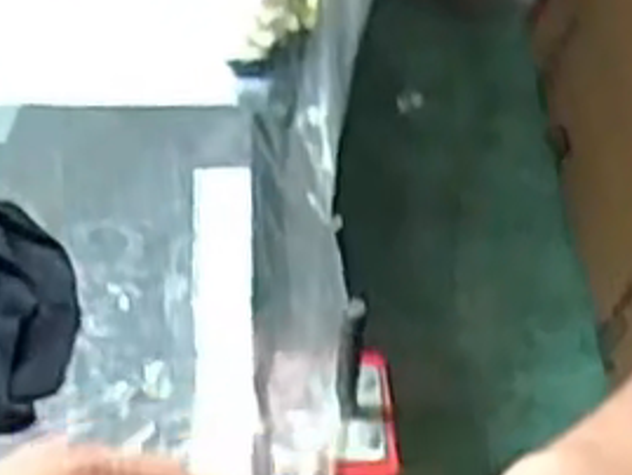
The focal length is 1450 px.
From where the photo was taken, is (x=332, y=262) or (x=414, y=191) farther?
(x=414, y=191)

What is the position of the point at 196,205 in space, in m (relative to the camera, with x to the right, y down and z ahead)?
(-0.070, -0.018, 0.841)

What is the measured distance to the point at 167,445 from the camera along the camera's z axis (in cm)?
70.1

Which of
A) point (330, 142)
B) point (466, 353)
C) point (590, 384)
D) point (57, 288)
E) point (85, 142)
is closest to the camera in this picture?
point (57, 288)

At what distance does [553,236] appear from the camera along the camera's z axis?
80.93 inches

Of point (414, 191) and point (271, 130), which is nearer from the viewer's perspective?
point (271, 130)

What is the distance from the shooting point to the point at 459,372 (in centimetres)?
188.9

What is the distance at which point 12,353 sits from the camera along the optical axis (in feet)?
2.40

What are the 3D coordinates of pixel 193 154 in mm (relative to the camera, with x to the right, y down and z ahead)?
(-72, -49, 849)

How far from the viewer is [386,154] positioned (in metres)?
2.12

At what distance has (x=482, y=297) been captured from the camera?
1967 millimetres

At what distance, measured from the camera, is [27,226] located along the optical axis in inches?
31.22

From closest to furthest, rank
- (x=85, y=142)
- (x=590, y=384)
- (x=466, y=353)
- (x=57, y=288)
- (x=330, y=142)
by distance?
(x=57, y=288) → (x=85, y=142) → (x=330, y=142) → (x=590, y=384) → (x=466, y=353)

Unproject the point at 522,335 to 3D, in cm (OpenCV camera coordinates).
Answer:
(26.0, 12.2, 186.8)

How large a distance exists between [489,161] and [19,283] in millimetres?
1447

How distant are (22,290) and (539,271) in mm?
1327

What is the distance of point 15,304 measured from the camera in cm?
74.7

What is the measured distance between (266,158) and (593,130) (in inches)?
40.48

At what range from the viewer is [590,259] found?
1802 mm

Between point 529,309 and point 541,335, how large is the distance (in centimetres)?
11.6

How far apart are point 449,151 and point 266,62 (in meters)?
1.22

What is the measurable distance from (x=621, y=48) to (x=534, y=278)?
1.136 ft

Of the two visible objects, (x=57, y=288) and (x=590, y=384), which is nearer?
(x=57, y=288)
